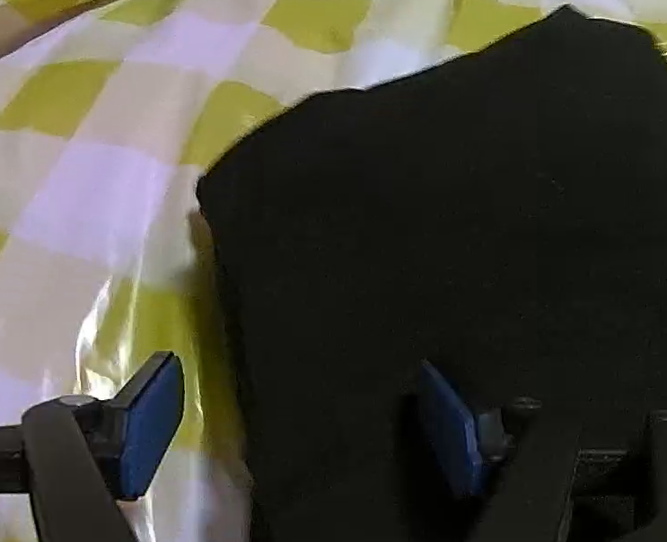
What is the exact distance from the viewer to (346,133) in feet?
0.683

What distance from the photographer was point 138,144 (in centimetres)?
28.2

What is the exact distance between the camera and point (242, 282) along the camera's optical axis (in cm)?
19.0

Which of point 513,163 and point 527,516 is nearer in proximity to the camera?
point 527,516

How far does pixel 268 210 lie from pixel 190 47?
0.535ft

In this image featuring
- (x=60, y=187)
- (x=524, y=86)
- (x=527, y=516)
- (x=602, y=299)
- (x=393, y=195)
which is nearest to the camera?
(x=527, y=516)

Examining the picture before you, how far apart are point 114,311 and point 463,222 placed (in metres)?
0.133

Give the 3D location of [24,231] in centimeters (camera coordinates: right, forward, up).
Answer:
(-12.8, 25.8, 1.4)

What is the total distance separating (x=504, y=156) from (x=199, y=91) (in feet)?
0.518

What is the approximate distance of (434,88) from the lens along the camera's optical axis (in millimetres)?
222

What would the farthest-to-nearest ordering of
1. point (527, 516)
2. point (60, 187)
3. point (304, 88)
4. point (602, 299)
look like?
point (304, 88) > point (60, 187) > point (602, 299) > point (527, 516)

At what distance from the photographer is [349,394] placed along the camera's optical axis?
165 millimetres

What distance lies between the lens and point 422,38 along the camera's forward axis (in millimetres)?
340

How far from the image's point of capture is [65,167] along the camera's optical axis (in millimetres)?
274

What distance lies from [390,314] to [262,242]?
4.4 centimetres

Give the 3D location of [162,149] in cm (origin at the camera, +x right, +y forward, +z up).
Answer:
(-7.4, 28.1, 5.2)

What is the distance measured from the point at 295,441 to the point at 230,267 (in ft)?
0.192

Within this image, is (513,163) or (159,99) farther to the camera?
(159,99)

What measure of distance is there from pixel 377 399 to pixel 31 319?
0.482ft

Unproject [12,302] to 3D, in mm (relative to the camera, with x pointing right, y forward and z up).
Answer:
(-125, 241, -14)

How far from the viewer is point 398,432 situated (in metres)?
0.156

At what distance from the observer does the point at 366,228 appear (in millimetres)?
193

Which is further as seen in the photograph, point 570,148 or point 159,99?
point 159,99
